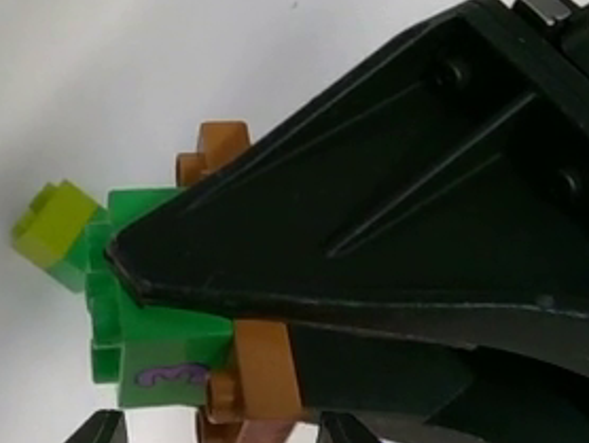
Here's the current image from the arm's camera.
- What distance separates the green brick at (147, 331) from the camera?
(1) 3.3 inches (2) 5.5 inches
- 2
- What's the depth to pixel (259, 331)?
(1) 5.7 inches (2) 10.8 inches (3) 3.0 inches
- 1
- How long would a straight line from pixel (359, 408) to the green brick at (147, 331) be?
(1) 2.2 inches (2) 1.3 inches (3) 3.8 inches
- 1
